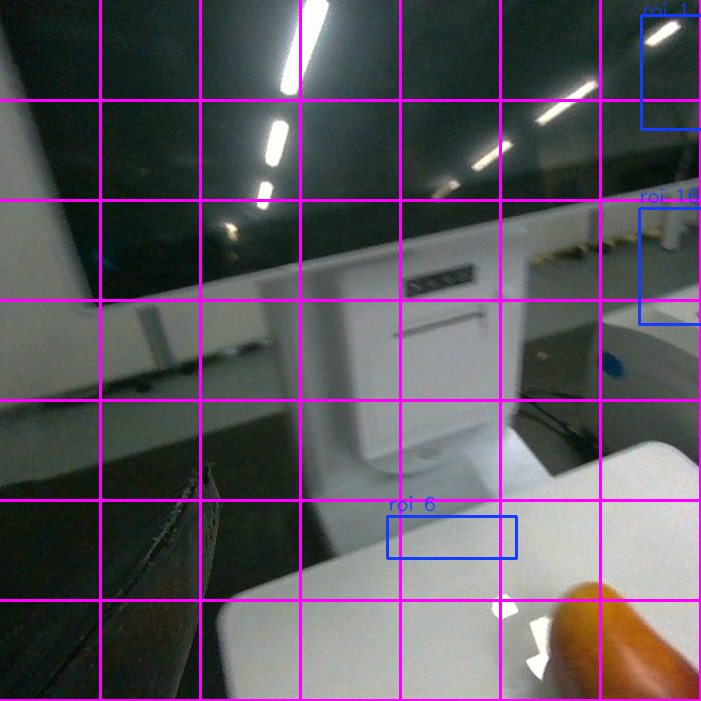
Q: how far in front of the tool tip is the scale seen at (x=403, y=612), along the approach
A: 15.5 centimetres
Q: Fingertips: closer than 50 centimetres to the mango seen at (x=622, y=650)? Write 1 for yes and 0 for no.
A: 1
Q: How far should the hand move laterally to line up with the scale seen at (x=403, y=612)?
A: left by 0.7 centimetres
